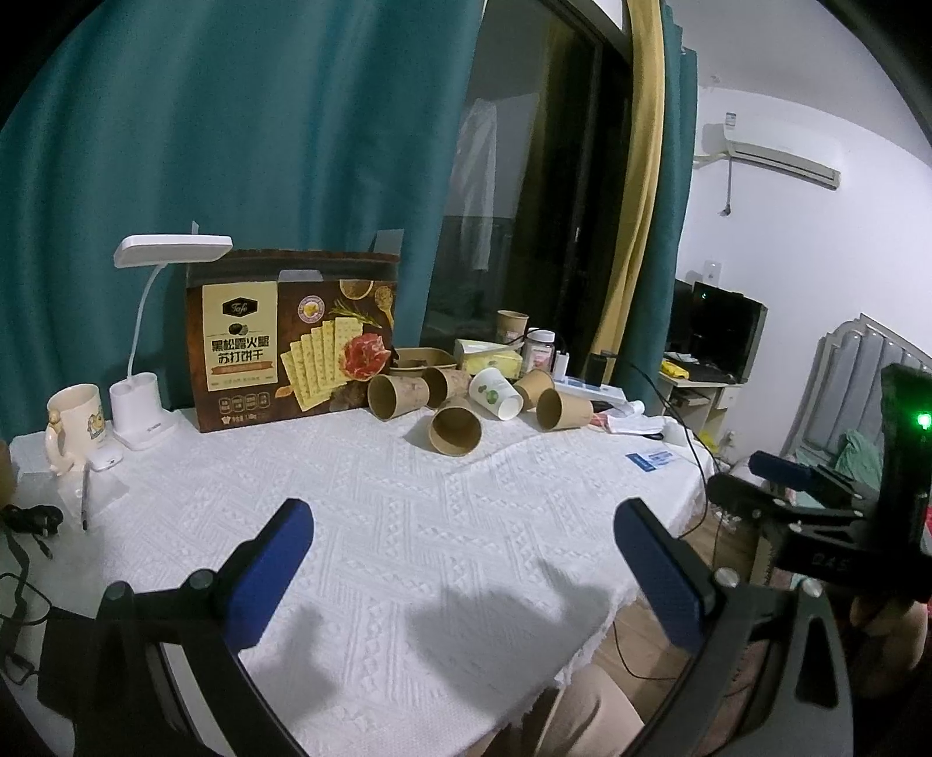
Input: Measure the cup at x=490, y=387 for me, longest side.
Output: ~104 millimetres
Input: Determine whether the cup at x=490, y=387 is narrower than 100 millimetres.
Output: yes
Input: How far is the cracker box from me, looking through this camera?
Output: ~474 millimetres
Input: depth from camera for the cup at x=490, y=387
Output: ~636 millimetres
